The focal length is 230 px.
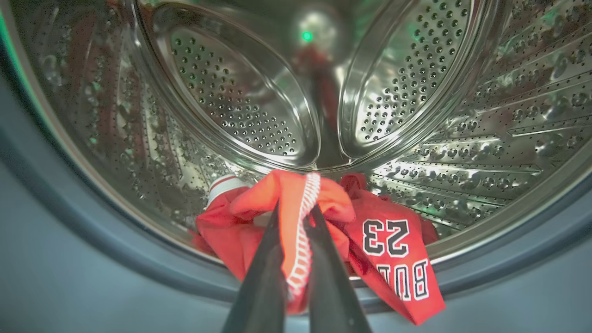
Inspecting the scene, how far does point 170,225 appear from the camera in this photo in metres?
0.194

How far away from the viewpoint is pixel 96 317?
0.116 m

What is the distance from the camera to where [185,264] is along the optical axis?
0.179m

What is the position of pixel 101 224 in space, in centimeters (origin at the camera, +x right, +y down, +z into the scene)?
(-12.9, 3.0, 14.3)

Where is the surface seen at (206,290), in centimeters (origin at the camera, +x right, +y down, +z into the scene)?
(-7.2, 8.8, 17.5)

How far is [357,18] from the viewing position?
0.999 ft

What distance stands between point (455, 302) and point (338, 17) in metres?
0.351

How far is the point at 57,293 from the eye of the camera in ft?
0.342

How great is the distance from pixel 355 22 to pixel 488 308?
0.348 m

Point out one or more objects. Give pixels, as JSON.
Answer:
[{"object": "bright red jersey clothes", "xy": [393, 249]}]

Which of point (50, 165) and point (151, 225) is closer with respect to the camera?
point (50, 165)

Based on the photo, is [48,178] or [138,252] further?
[138,252]

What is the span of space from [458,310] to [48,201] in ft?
0.855

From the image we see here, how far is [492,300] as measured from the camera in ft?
0.458

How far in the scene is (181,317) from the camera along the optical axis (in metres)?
0.149

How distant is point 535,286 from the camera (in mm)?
125

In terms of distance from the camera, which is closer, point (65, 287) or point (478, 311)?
point (65, 287)

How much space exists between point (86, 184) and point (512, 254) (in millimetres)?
282
